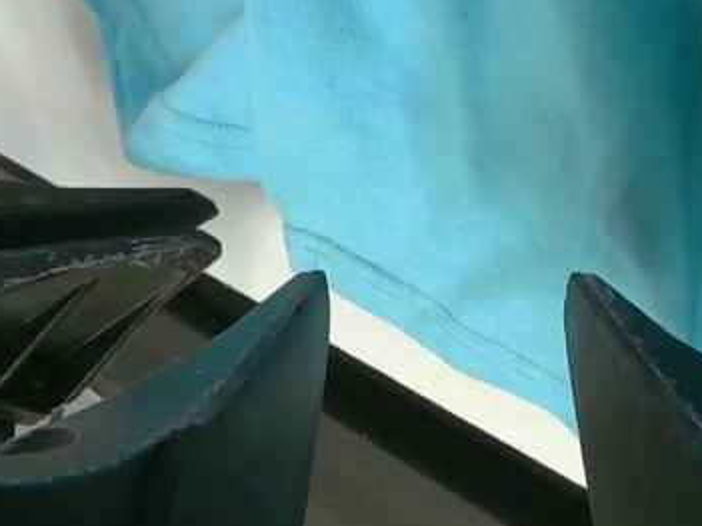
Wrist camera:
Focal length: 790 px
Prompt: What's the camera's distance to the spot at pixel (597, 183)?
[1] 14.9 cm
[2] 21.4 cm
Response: [1] 14.9 cm

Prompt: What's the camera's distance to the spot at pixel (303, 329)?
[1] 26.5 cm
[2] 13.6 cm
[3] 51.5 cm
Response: [2] 13.6 cm

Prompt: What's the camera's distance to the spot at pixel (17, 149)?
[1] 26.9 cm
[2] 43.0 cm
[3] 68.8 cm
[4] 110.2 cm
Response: [2] 43.0 cm

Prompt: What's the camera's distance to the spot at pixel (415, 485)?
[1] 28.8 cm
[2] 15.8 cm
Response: [1] 28.8 cm

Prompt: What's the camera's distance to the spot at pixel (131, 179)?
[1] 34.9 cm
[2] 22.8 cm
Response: [1] 34.9 cm

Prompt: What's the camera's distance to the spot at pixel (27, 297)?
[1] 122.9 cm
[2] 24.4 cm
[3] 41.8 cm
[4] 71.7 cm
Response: [2] 24.4 cm

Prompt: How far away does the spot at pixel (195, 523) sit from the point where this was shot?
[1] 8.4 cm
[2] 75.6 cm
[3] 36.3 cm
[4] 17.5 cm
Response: [1] 8.4 cm

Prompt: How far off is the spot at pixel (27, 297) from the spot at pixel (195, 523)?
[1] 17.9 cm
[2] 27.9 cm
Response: [1] 17.9 cm

